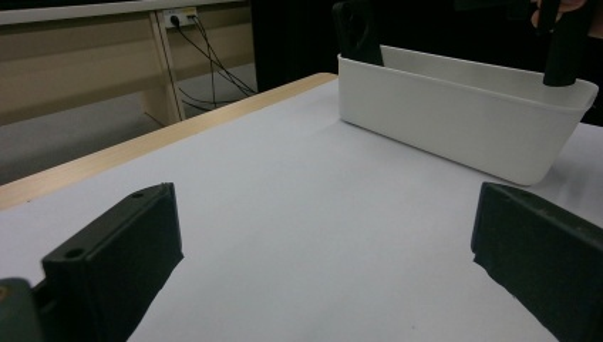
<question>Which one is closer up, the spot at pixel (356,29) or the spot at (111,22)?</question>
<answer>the spot at pixel (356,29)</answer>
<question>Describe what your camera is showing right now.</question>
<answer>Between two dark gripper fingers, I see a white-topped table with a long white container held or touched by dark gripper-like parts at both ends, and a power outlet with cables in the background.</answer>
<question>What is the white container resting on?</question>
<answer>The white container is on a table with a white surface.</answer>
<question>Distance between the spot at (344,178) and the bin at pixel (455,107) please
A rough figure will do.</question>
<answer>0.14 meters</answer>
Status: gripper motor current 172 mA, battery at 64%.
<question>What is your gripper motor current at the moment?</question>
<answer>172 mA</answer>
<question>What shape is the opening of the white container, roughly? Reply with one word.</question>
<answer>Rectangular</answer>
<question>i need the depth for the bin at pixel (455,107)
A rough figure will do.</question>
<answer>0.33 meters</answer>
